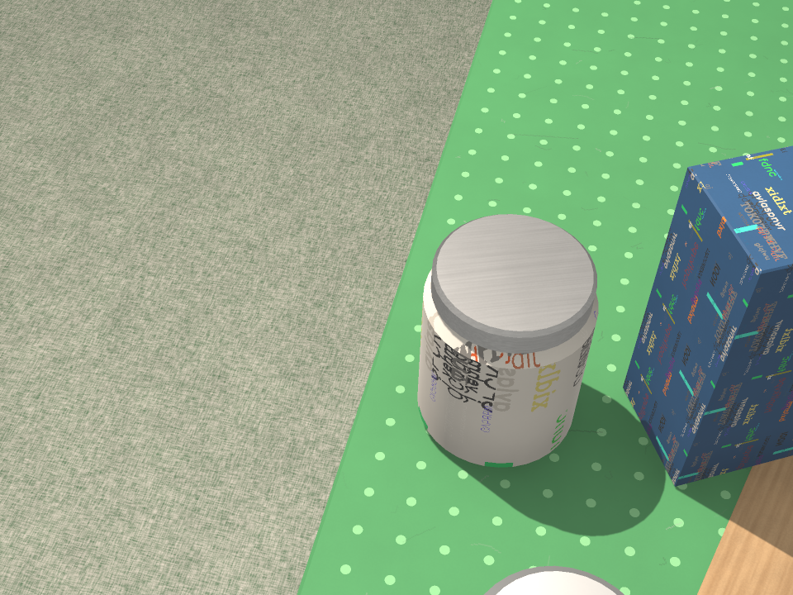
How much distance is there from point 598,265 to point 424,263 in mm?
101

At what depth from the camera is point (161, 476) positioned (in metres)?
1.55

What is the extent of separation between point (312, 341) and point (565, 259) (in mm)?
1227

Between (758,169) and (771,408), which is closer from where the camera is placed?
(758,169)

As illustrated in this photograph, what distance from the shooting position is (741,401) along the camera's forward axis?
500 mm

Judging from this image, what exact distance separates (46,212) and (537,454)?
1.50 meters

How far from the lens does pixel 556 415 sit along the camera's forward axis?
1.726 feet

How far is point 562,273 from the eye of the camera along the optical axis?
495mm

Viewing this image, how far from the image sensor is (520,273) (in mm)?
495

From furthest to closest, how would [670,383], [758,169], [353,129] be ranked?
[353,129] > [670,383] > [758,169]

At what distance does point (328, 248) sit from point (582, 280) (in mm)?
1359

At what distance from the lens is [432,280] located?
0.50m

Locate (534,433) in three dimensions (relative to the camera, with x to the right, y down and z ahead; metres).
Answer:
(0.066, 0.065, 0.528)

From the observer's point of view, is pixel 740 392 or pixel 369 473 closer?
pixel 740 392

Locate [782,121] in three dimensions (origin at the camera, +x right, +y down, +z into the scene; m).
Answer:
(0.255, -0.116, 0.730)

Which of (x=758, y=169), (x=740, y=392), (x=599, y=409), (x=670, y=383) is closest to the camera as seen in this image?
(x=758, y=169)

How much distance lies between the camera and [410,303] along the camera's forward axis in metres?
0.62

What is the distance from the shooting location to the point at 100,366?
1.67 m

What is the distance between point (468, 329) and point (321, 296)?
4.252 ft

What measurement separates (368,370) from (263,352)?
0.543ft

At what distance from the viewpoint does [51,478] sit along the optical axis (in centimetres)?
154.1

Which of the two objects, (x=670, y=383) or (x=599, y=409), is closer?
(x=670, y=383)

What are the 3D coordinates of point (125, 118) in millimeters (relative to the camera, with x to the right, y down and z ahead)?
(-498, -329, 2038)
